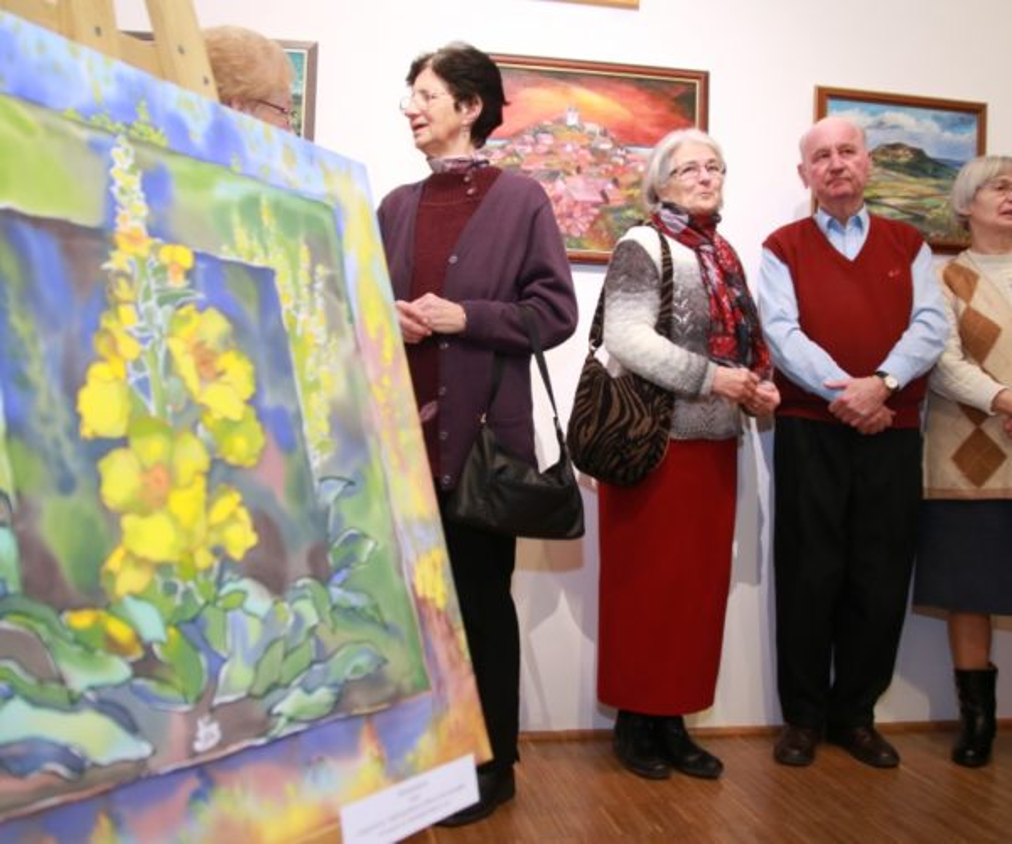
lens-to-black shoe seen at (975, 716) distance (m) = 3.76
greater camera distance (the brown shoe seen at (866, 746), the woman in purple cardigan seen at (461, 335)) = brown shoe
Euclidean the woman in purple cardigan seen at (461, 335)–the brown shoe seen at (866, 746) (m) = 1.60
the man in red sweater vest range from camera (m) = 3.69
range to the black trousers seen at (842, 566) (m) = 3.70
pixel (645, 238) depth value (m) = 3.50
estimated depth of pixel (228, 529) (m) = 2.13
